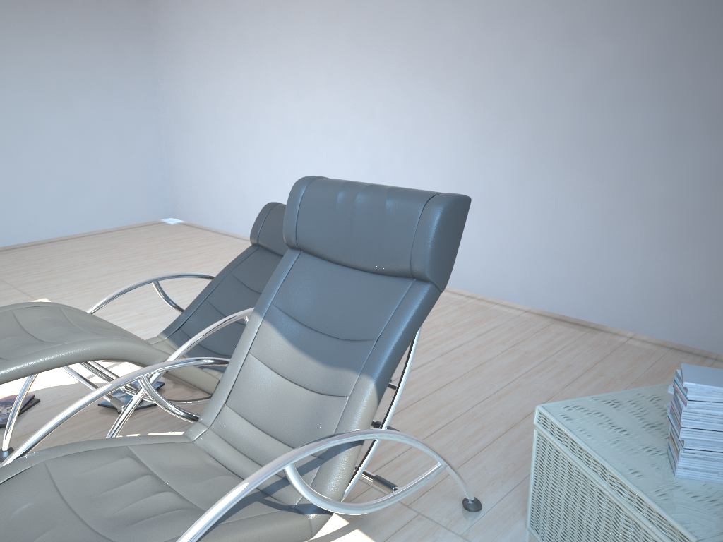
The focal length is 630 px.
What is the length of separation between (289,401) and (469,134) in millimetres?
3018

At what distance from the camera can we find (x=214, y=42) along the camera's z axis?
21.1 feet

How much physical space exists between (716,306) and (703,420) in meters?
2.27

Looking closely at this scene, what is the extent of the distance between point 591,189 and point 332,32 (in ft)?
8.49

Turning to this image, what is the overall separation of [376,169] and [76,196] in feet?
11.9

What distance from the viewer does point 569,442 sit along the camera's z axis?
6.68 ft

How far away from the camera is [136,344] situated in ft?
7.81

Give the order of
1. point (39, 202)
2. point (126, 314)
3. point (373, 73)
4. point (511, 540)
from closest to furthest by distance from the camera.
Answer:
point (511, 540), point (126, 314), point (373, 73), point (39, 202)

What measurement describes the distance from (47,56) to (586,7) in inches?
208

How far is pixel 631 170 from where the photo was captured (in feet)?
12.6

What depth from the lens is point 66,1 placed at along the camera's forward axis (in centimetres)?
642

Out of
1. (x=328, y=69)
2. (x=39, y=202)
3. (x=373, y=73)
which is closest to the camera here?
(x=373, y=73)

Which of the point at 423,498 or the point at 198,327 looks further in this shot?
the point at 198,327

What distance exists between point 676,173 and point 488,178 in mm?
1279

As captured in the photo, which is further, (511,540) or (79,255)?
(79,255)

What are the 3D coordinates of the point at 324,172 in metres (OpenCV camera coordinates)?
(-0.34, -0.90, 5.72)

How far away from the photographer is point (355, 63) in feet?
17.0

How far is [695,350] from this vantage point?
382 centimetres

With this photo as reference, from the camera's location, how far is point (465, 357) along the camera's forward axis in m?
3.81

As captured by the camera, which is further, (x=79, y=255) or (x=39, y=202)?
(x=39, y=202)

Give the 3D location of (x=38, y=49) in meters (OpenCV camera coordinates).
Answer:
(-3.26, -2.24, 6.31)

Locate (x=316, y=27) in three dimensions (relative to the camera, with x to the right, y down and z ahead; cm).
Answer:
(-39, -210, 540)

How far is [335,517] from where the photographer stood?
94.7 inches
